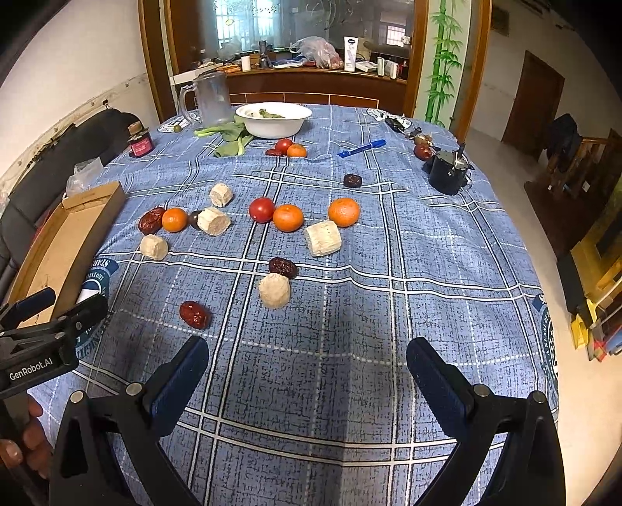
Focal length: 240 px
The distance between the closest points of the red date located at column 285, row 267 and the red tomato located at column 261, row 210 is 6.4 centimeters.
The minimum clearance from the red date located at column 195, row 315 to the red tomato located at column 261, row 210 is 11.7 centimeters.
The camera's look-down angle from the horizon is 50°.
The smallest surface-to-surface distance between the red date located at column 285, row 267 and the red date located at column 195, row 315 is 6.9 centimeters.
